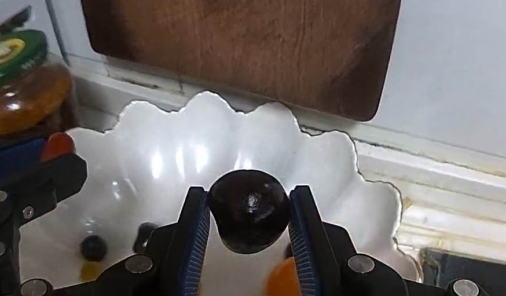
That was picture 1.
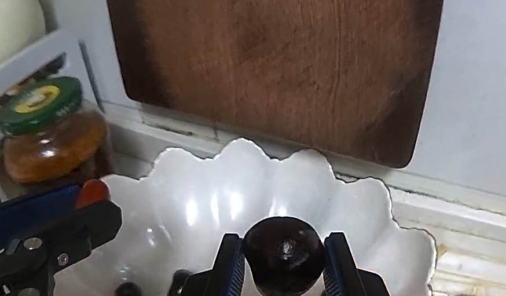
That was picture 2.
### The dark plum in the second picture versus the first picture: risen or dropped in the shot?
dropped

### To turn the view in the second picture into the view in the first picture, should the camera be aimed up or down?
down

